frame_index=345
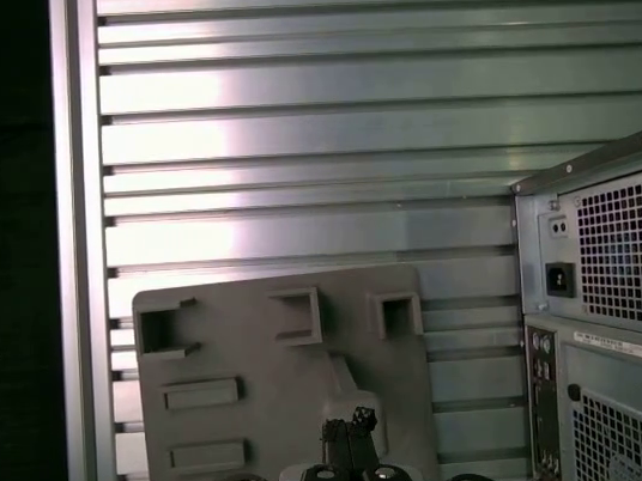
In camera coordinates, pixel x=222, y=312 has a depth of 36 cm.
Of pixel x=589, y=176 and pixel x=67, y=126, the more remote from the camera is pixel x=67, y=126.
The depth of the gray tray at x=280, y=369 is 35 cm.
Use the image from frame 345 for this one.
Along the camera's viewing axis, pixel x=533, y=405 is 35 cm out.
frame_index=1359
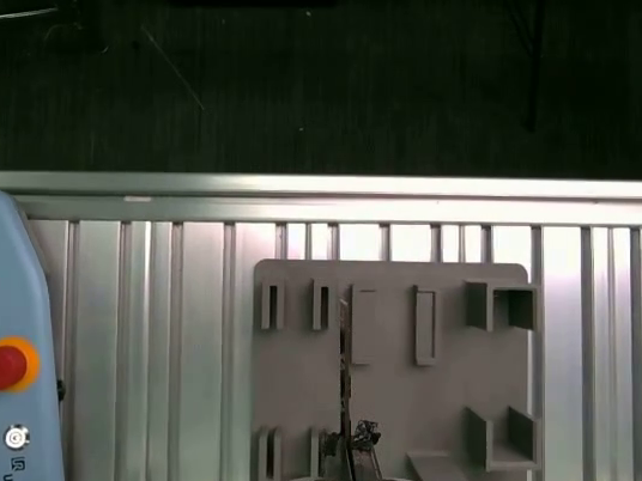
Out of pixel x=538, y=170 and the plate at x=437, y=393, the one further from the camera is pixel x=538, y=170.
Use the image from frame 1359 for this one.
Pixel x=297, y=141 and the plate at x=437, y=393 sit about 90 cm from each other.
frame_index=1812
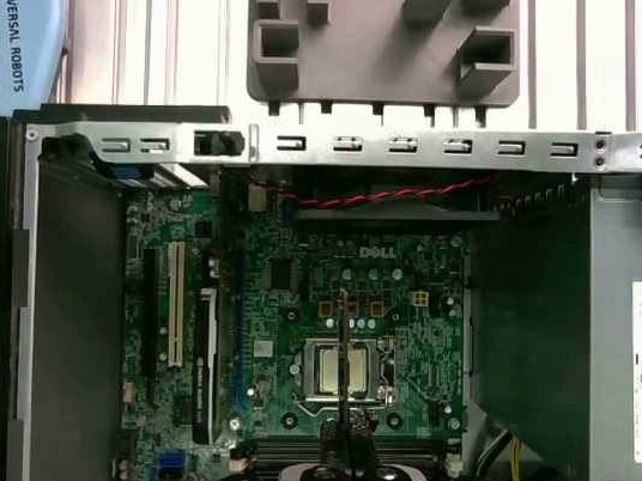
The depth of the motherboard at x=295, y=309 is 34 cm.
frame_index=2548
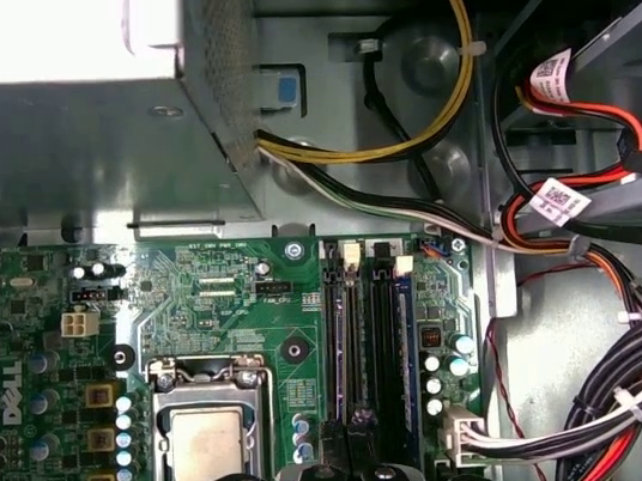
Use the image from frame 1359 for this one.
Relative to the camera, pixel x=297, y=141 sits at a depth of 116 cm.
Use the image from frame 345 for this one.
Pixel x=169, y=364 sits 35 cm from the camera.
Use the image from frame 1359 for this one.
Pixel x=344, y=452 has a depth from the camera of 15 cm.
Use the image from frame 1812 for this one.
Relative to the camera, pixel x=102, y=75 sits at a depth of 36 cm.
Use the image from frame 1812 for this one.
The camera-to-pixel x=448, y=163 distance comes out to 19 cm.
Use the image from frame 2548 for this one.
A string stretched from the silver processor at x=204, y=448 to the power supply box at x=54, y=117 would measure 16 cm.
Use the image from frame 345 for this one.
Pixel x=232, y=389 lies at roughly 34 cm from the camera.
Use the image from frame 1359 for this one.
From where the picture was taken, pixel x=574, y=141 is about 118 cm away.
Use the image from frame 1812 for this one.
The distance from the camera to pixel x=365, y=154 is 19 cm.
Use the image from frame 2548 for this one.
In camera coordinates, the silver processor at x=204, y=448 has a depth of 19 cm.
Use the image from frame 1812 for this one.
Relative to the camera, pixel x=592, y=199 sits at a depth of 21 cm.
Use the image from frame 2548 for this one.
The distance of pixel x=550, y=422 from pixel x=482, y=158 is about 13 cm.
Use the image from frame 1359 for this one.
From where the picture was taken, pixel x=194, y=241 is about 36 cm away.
